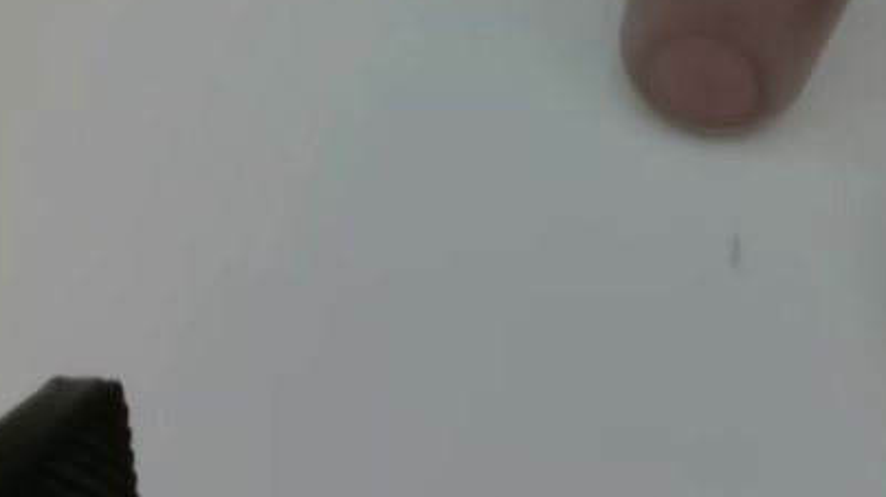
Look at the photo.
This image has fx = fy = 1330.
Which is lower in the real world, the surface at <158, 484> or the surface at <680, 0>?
The surface at <158, 484>

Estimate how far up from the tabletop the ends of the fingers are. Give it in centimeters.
23.8 cm

